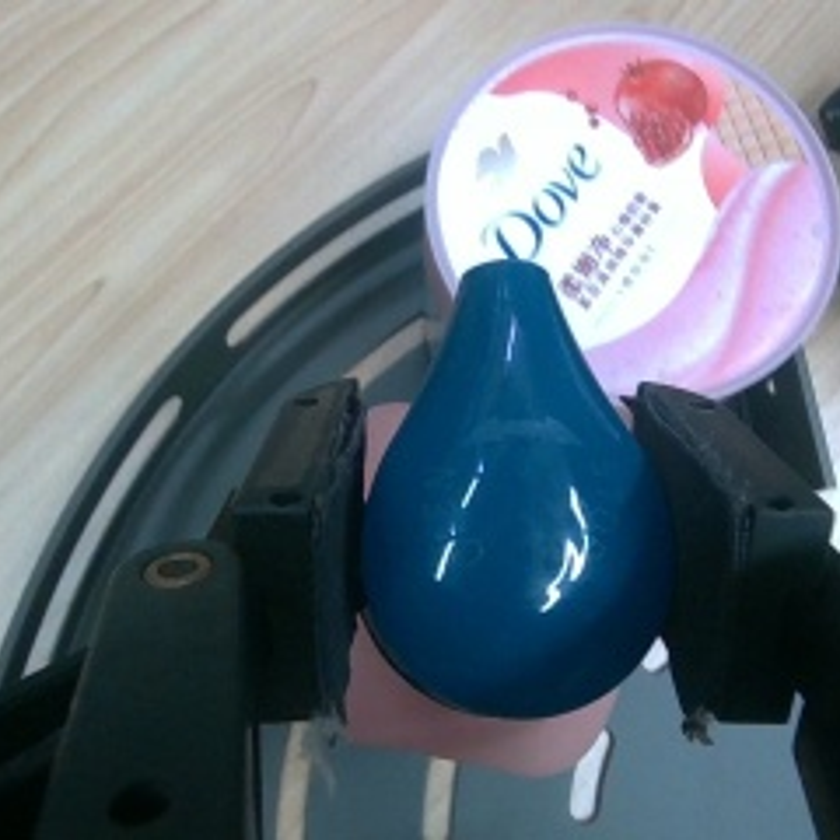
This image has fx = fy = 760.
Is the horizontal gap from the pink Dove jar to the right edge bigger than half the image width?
No.
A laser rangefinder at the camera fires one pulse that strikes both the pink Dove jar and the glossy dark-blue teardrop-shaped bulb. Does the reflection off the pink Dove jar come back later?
Yes.
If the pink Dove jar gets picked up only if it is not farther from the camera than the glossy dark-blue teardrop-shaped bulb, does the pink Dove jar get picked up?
No.
